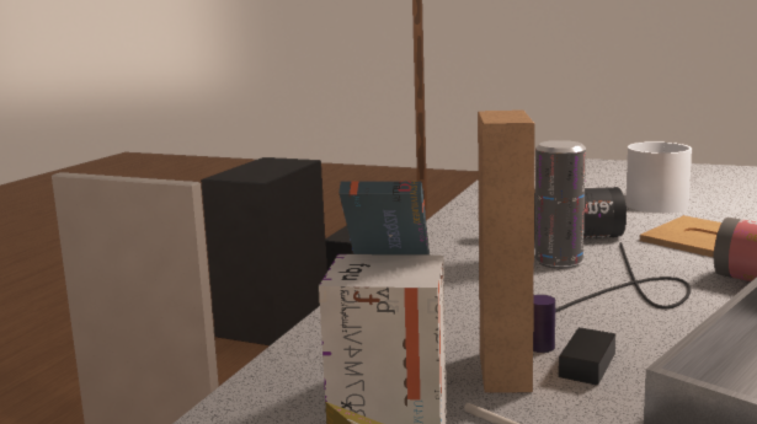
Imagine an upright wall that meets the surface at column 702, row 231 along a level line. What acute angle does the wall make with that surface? ~90 deg
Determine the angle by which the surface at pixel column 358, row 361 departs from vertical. ~0 deg
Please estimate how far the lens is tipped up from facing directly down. ~74 deg
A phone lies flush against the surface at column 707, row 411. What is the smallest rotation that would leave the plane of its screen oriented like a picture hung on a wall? ~0 deg
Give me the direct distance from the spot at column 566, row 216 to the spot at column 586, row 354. ~243 millimetres
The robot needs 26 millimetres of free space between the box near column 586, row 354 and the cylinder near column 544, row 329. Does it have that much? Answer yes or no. no
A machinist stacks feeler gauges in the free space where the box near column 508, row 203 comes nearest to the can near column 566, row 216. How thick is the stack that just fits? ~206 millimetres
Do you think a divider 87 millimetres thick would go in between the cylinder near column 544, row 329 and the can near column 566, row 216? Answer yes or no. yes
